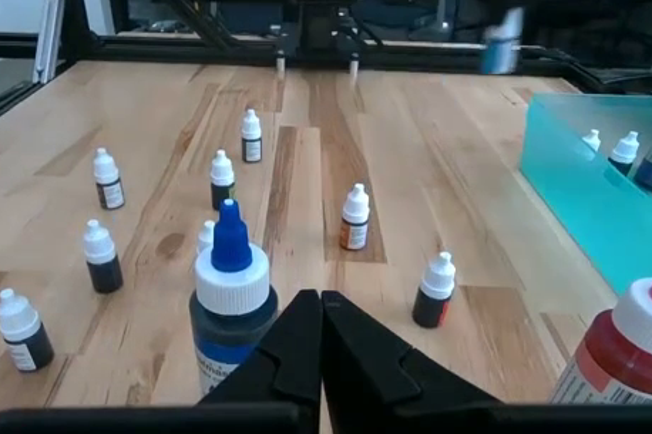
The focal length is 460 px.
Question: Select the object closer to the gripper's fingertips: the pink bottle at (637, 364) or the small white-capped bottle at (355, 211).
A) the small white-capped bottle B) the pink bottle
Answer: B)

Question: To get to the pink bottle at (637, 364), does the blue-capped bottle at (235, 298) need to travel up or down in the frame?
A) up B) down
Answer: B)

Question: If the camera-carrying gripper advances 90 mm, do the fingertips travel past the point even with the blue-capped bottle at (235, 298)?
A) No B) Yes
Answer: B)

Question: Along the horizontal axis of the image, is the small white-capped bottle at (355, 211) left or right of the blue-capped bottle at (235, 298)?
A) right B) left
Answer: A)

